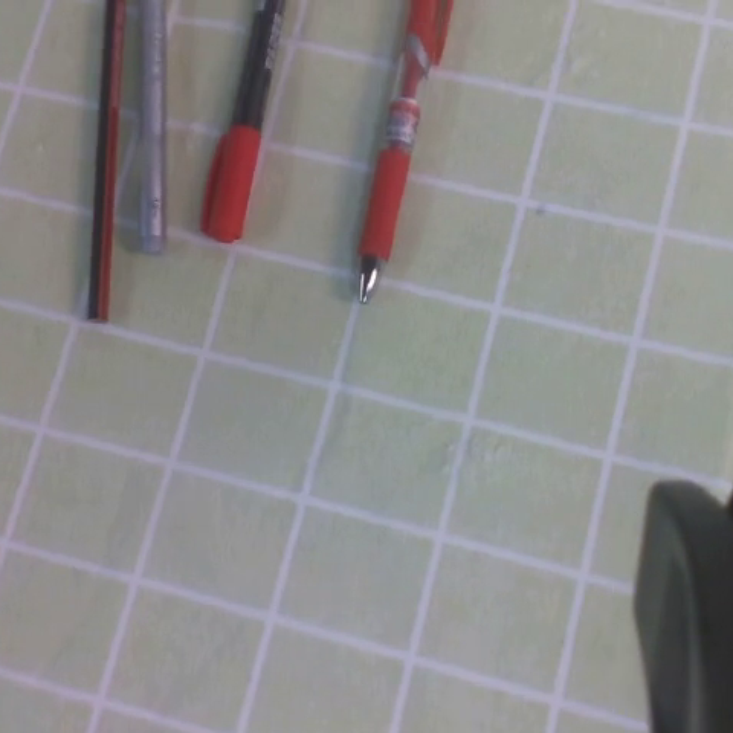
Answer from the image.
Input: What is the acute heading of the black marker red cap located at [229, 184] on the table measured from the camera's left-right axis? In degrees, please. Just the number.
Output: 79
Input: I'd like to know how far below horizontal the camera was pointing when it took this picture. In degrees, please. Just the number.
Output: 79
